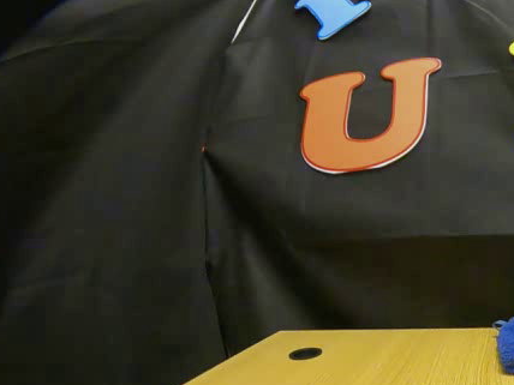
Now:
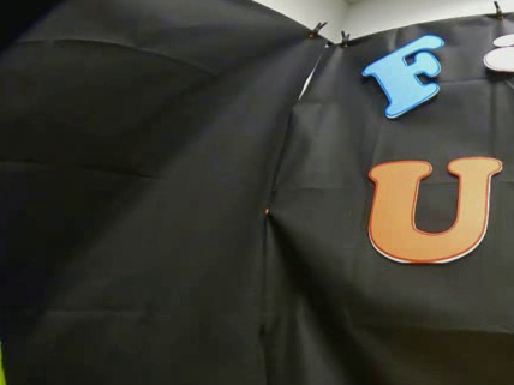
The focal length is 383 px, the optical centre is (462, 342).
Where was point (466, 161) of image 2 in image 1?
[401, 64]
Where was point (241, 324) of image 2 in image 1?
[188, 265]
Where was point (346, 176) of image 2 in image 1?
[279, 102]
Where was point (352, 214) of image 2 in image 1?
[285, 136]
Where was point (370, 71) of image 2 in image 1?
[302, 3]
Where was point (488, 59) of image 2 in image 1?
out of view
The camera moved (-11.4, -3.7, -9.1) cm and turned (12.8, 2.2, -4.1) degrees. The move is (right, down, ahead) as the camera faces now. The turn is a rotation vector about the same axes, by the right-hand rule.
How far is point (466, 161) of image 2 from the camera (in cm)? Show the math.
In image 1: (401, 64)
Lens distortion: too large to triangulate
Depth ≈ 78.4 cm
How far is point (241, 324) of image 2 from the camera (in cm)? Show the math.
In image 1: (188, 265)
Lens distortion: too large to triangulate
Depth ≈ 75.9 cm
